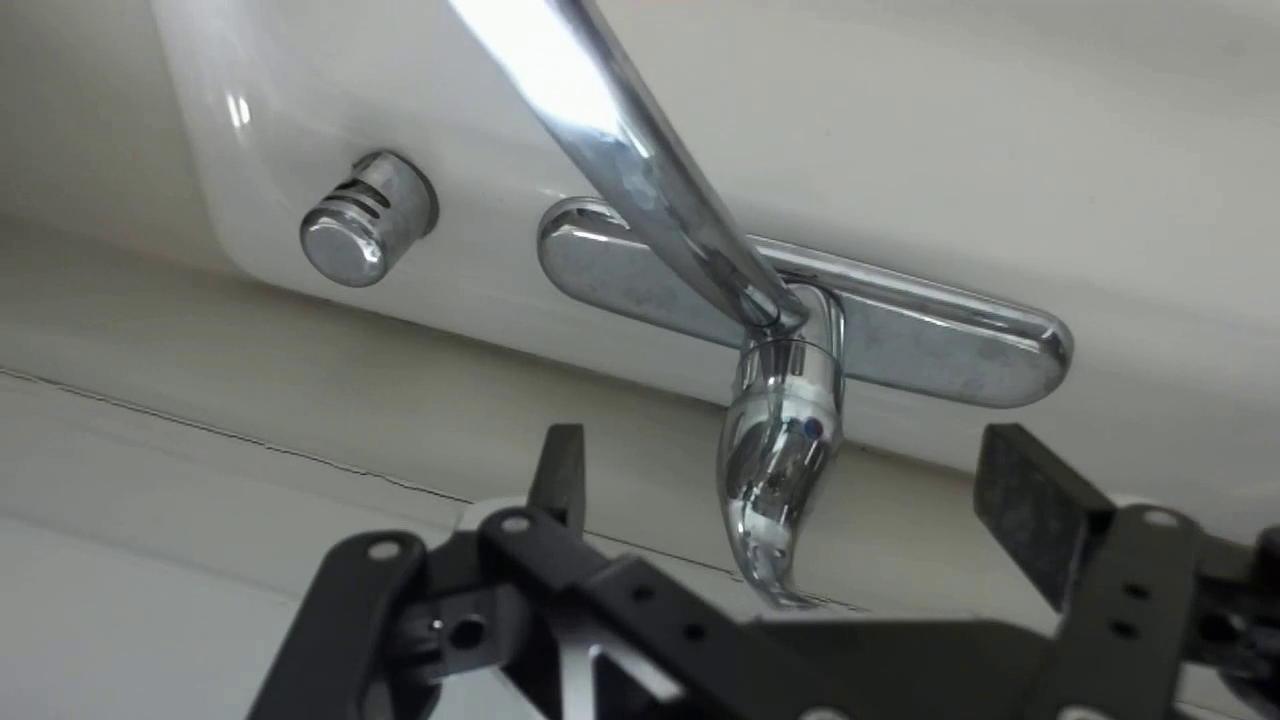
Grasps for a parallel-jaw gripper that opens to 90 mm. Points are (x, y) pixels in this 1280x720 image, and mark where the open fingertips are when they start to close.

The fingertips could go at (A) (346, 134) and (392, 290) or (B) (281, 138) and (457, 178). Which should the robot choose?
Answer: A

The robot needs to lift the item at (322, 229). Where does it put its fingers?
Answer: [[322, 165], [423, 268]]

